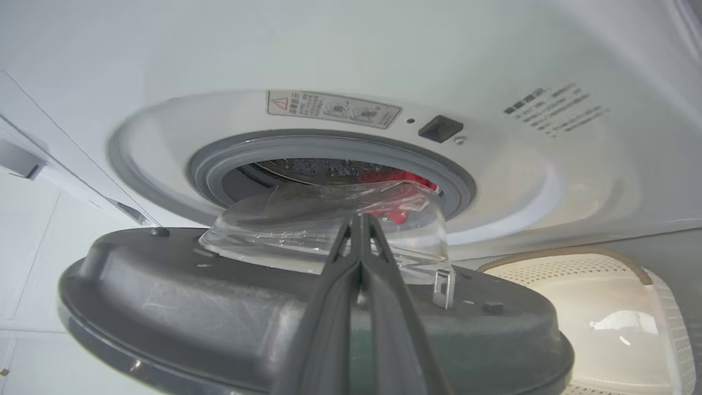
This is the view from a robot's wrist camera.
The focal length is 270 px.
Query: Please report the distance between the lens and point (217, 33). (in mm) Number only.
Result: 110
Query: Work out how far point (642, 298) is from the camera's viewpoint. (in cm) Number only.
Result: 36.8
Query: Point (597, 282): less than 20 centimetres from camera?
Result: no
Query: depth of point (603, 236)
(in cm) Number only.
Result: 29.5
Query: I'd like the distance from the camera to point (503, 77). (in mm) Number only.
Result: 111
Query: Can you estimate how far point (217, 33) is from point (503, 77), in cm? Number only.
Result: 11.8
